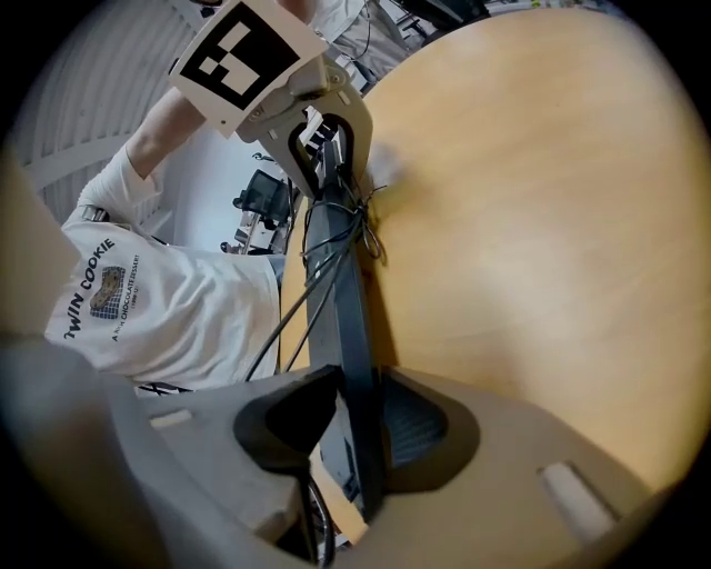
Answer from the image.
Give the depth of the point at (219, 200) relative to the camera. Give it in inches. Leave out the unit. 102.6
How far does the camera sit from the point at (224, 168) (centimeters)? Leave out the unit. 236.0
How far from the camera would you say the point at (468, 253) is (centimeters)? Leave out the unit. 10.7
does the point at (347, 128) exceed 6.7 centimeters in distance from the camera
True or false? true
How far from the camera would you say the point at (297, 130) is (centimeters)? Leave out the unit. 12.0
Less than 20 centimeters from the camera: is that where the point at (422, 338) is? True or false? true
